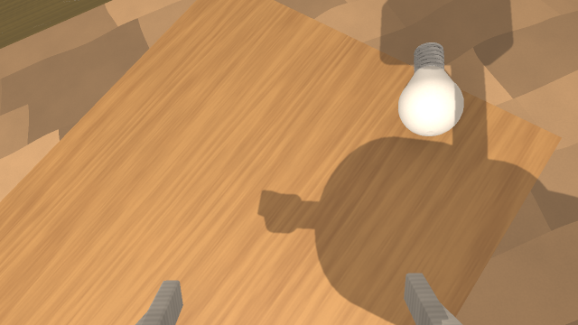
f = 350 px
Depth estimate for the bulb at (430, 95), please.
182 mm
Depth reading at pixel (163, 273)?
204 mm
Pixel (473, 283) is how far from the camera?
177 mm
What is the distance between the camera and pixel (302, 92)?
234 mm
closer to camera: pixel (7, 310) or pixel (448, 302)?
pixel (448, 302)
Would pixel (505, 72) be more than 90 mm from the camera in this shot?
yes
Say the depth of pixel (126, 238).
216 mm
